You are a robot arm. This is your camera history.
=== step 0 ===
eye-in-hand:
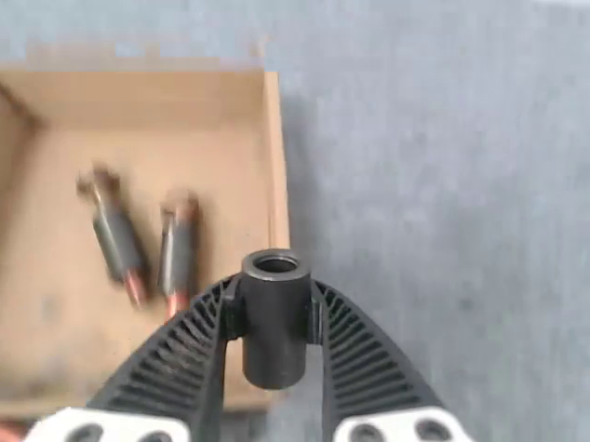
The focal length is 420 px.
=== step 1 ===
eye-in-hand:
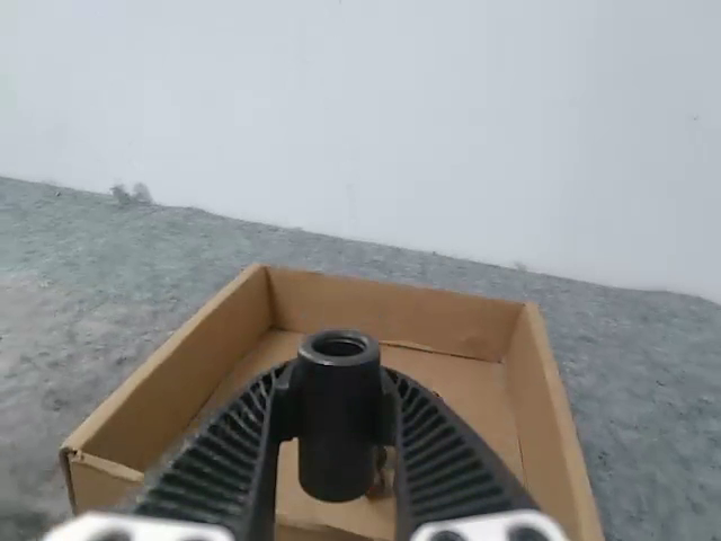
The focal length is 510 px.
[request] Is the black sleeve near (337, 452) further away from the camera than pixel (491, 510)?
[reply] yes
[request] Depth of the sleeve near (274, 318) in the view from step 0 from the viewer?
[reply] 112 millimetres
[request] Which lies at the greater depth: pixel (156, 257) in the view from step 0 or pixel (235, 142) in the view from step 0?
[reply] pixel (235, 142) in the view from step 0
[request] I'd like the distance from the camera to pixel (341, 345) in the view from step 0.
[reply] 97 millimetres
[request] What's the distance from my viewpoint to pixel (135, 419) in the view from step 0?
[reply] 74 millimetres
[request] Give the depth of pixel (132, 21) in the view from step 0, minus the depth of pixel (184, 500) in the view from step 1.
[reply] 232 millimetres
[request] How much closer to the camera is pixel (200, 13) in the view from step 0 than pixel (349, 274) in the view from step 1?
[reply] 55 millimetres
